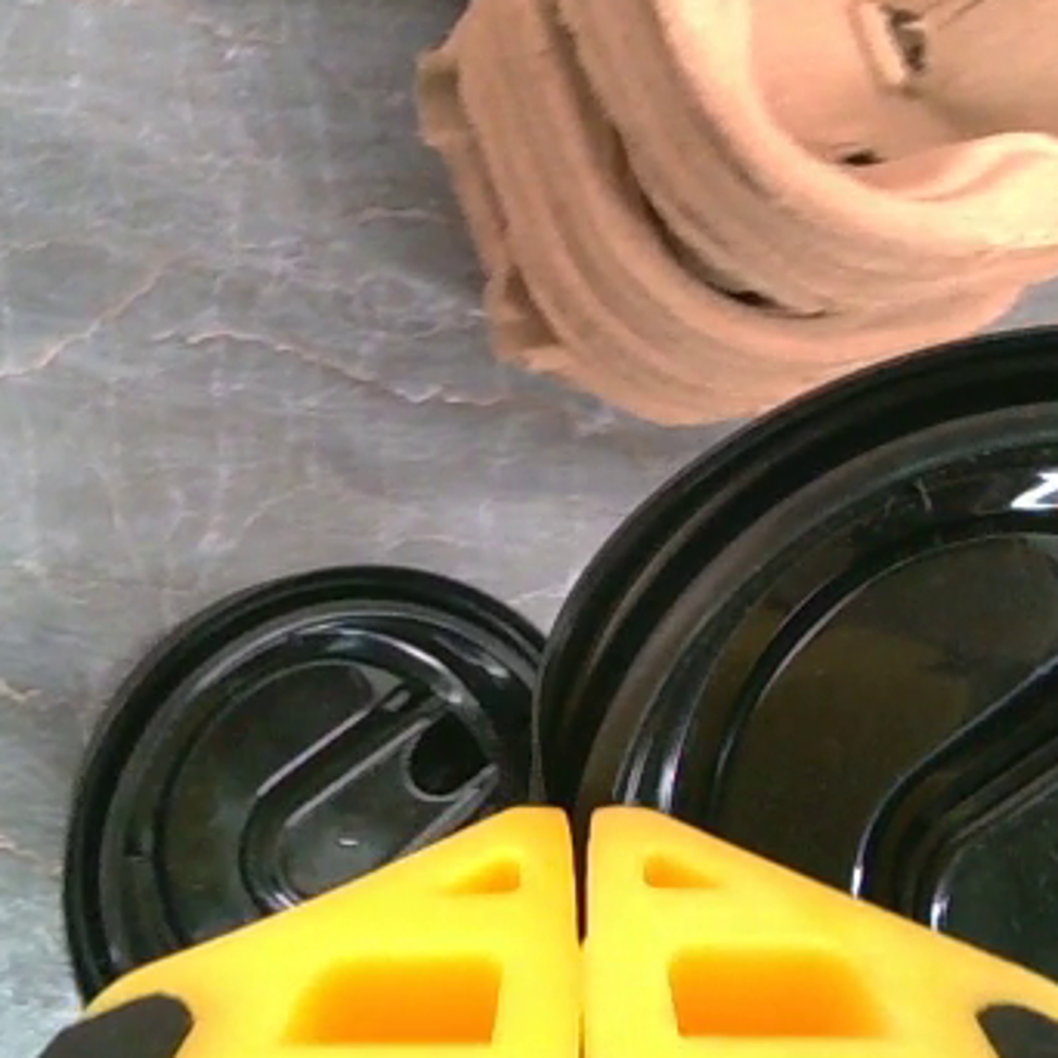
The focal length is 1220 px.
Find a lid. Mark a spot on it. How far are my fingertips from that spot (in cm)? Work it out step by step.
Where the fingertips would meet: at (579, 870), depth ≈ 9.4 cm
Lid: at (326, 719), depth ≈ 20.9 cm
Ahead = object depth - fingertip depth = 20.9 - 9.4 = 11.5 cm
Right of the fingertips ≈ -4.2 cm
Down from the fingertips ≈ 1.7 cm
Straight-line distance = sqrt(ahead^2 + right^2 + down^2) = sqrt(11.5^2 + (-4.2)^2 + 1.7^2) = 12.4 cm
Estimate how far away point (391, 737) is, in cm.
21.0
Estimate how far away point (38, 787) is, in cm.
22.5
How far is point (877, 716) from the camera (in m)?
0.109
